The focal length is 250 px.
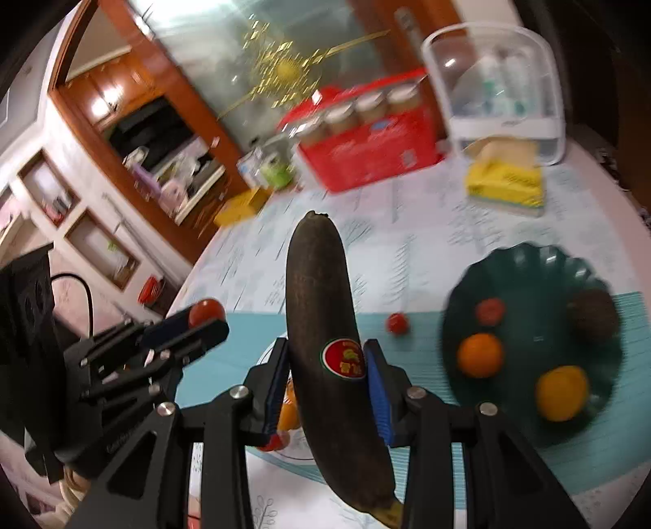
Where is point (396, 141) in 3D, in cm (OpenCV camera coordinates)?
(14.0, -27.7, 43.0)

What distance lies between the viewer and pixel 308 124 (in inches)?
16.87

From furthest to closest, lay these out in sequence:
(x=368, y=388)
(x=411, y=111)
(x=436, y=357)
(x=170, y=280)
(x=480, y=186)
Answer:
1. (x=170, y=280)
2. (x=411, y=111)
3. (x=480, y=186)
4. (x=436, y=357)
5. (x=368, y=388)

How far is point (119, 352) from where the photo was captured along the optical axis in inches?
4.91

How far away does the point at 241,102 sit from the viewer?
1.952ft

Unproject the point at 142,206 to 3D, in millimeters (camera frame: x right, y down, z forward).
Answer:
(-1038, -408, 1071)

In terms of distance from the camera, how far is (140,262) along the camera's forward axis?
4.599 ft

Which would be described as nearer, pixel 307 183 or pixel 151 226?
pixel 307 183

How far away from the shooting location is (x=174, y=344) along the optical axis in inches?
4.74

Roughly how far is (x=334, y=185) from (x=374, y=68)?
14.18 inches

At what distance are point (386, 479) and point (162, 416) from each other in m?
0.089

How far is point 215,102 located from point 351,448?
901mm

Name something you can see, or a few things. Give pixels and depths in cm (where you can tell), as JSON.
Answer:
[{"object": "teal mat", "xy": [244, 358], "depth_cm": 38.1}, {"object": "dark brown round fruit", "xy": [595, 313]}, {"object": "yellow citrus fruit", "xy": [562, 393]}, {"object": "small red fruit", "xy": [490, 311], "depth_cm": 21.9}]

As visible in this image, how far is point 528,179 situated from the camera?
25.9cm

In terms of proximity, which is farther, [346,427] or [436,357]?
[436,357]

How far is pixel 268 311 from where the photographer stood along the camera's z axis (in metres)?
0.426

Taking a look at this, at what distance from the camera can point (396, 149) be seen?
0.446m

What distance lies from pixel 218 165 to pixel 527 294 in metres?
2.038
